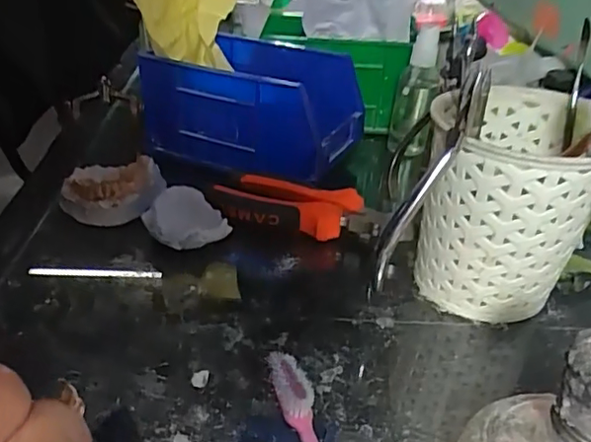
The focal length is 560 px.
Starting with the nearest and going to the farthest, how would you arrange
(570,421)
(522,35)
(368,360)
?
(570,421) → (368,360) → (522,35)

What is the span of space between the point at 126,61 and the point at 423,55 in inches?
17.26

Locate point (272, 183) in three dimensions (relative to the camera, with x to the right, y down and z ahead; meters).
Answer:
(-0.019, -0.028, 0.439)

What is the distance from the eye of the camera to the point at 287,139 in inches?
18.40

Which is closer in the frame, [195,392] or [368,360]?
[195,392]

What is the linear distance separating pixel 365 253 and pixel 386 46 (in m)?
0.23

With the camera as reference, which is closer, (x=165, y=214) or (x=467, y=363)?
(x=467, y=363)

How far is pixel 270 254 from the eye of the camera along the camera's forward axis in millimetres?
391

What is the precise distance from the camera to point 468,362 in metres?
0.36

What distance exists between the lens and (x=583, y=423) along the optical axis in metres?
0.19

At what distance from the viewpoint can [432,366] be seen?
36.8cm

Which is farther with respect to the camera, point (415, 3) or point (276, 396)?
point (415, 3)

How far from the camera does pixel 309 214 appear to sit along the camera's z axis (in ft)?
1.33

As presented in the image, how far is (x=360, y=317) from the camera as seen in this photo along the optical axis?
34.3 centimetres

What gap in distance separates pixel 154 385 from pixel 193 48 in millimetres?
364

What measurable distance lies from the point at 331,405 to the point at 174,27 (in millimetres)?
395

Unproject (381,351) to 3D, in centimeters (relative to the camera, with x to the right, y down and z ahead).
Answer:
(4.8, 7.4, 31.3)

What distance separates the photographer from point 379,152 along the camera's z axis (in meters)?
0.57

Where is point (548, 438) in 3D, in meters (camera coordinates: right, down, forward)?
(0.091, 0.080, 0.205)

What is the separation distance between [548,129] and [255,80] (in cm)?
20.4

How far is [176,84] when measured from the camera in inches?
18.84

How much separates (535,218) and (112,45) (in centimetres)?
116.7

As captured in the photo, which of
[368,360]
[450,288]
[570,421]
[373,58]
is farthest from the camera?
[373,58]
